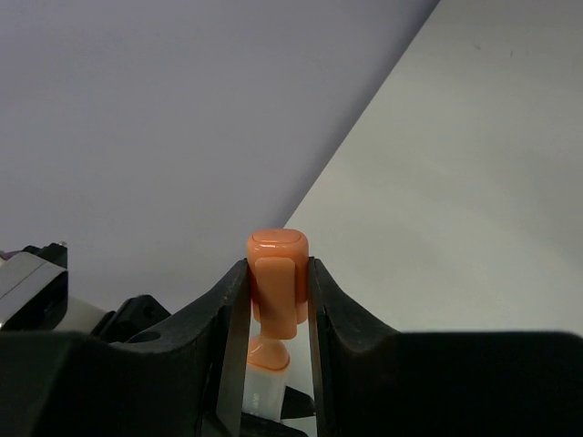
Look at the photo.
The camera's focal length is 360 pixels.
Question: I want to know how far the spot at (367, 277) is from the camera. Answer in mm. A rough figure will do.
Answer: about 474 millimetres

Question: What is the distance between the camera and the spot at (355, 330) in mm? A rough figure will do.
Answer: about 77 millimetres

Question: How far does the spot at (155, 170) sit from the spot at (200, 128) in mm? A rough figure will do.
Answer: about 91 millimetres

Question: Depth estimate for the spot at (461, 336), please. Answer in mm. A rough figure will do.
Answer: about 34 millimetres

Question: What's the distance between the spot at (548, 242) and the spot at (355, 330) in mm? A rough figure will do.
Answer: about 351 millimetres

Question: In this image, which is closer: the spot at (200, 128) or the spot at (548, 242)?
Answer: the spot at (548, 242)

